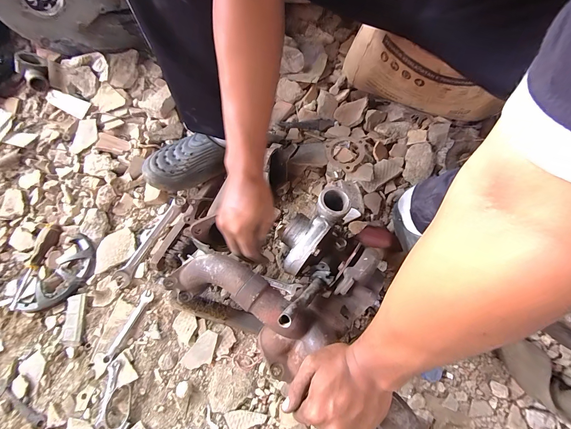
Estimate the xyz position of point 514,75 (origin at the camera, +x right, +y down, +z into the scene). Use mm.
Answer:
(272, -165, 335)

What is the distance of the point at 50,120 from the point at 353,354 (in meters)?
0.884

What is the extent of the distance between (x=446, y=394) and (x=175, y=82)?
2.182 ft

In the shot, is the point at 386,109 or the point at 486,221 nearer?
the point at 486,221

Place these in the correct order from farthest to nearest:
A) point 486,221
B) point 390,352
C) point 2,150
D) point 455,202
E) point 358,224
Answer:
point 2,150 → point 358,224 → point 390,352 → point 455,202 → point 486,221

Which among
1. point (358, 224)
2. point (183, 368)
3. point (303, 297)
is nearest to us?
point (303, 297)

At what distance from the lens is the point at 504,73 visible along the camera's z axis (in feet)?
1.153

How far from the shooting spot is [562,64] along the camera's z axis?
0.104 metres

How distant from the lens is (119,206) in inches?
23.75

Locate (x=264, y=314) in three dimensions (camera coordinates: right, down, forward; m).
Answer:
(-0.027, 0.133, 0.376)

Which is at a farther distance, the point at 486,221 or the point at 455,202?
the point at 455,202

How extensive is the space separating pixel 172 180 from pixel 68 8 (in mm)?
383

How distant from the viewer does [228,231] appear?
414mm

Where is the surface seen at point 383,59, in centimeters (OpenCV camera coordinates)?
(19.6, -30.7, 56.2)

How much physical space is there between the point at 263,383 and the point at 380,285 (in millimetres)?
245

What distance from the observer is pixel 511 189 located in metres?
0.131

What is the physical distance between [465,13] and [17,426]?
0.842 m

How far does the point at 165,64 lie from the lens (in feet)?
1.450

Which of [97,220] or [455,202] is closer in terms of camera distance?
[455,202]

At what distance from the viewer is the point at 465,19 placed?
33.0cm

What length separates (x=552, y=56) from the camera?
0.357 ft

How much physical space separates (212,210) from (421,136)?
0.478m

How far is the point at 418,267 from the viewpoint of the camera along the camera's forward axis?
19.8 cm
